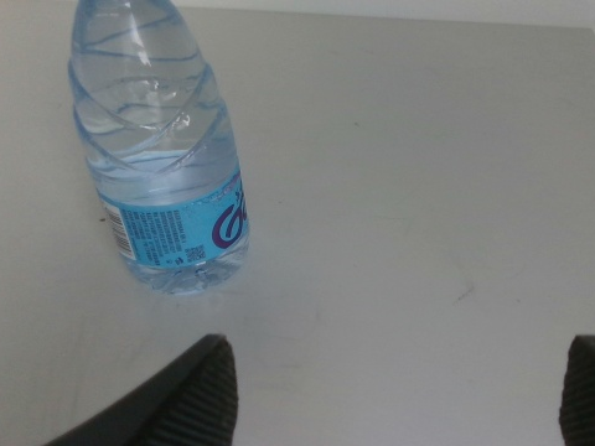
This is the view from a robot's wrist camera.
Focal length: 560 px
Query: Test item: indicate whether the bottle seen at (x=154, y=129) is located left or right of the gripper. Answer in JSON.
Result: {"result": "left"}
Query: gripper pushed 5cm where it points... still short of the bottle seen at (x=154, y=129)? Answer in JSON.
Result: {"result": true}
